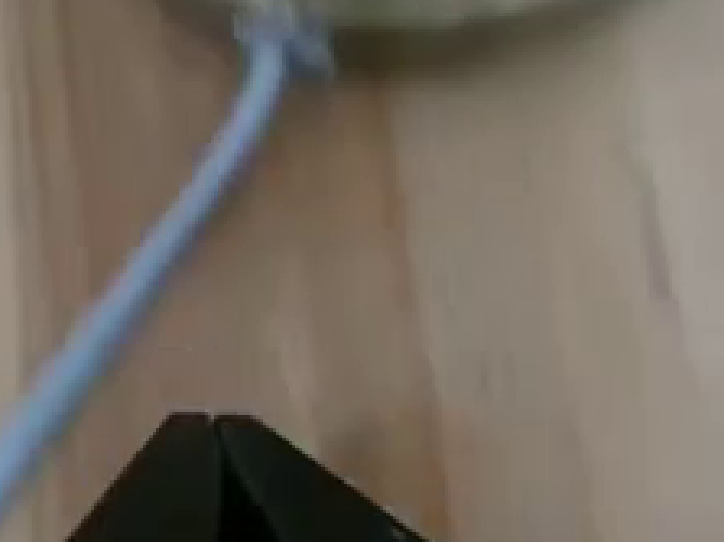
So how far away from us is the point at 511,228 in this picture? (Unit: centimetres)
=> 13.5
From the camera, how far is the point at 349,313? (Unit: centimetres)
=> 13.2
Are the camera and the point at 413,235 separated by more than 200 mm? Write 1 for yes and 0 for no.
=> 0
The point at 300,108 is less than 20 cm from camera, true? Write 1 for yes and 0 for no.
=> 1
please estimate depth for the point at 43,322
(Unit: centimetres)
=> 13.2
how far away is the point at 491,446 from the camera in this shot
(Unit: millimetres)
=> 128
